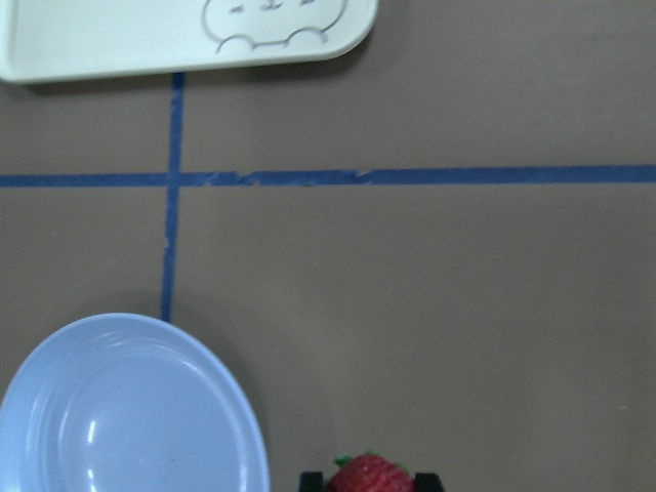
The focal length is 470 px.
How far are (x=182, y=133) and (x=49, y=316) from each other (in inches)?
6.64

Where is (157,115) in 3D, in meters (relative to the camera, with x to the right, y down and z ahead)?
(-0.124, -0.093, 0.341)

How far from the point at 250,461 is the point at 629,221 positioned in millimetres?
261

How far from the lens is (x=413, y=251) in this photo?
288 millimetres

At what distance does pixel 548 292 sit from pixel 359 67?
0.591ft

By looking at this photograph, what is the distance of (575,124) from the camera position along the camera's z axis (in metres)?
0.270

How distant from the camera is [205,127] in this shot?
1.084ft

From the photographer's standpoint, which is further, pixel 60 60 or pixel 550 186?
pixel 60 60

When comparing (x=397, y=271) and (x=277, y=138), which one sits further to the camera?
(x=277, y=138)

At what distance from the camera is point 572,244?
26.6 cm

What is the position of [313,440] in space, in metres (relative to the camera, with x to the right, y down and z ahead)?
(-0.010, 0.121, 0.294)

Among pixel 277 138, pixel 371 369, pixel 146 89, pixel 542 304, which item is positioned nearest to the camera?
pixel 542 304

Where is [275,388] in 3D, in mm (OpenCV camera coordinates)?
(-34, 92, 302)

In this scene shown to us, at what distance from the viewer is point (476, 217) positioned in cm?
28.0

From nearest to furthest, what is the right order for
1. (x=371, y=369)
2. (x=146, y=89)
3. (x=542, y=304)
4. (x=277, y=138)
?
(x=542, y=304) < (x=371, y=369) < (x=277, y=138) < (x=146, y=89)

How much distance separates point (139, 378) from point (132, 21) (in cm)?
26.0

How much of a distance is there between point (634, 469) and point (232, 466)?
0.230 m

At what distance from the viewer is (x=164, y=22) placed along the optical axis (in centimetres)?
34.3

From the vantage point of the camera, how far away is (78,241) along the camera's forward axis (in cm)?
35.0

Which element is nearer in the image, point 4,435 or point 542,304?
point 542,304

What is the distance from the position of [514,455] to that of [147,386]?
0.235 meters

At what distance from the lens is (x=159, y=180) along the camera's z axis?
336 mm

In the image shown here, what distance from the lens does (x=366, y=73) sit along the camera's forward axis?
0.304 meters
